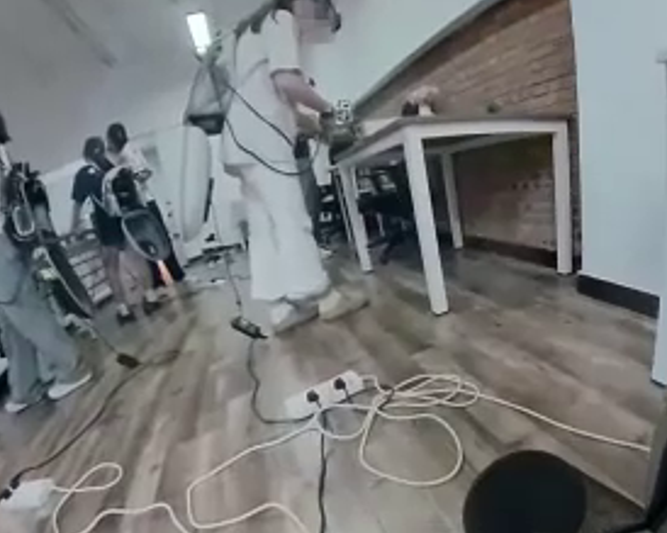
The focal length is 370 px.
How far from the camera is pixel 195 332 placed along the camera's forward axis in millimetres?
2262

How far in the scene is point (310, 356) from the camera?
142.2 centimetres

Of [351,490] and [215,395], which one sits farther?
[215,395]

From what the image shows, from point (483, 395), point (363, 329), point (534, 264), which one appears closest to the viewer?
point (483, 395)

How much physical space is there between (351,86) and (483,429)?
12.911 ft

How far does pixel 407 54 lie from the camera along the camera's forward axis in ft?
8.50

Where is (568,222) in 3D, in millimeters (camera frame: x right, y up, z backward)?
(1058, 258, -1515)

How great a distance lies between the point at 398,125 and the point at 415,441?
1087 millimetres

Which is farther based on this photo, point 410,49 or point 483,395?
point 410,49

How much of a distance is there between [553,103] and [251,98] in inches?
50.77

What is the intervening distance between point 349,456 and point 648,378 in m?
0.79

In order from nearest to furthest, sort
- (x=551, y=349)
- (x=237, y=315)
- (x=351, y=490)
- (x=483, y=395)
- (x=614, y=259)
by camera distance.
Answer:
(x=351, y=490), (x=483, y=395), (x=551, y=349), (x=614, y=259), (x=237, y=315)

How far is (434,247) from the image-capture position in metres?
1.42

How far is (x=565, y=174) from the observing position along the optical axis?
1.48 metres

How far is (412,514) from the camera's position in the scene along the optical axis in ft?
1.83

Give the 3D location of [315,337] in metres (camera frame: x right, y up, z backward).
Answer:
(-0.083, -0.293, -1.611)

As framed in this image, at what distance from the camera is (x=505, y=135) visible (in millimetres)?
1559

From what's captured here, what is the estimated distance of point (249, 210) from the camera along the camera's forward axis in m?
1.73

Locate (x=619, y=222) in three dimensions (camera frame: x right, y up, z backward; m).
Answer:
(0.960, 0.210, -1.050)

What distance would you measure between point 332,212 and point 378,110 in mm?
1270

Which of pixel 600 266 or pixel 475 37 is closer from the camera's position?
pixel 600 266

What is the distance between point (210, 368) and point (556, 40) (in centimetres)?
206.3

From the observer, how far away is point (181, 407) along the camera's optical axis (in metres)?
1.32
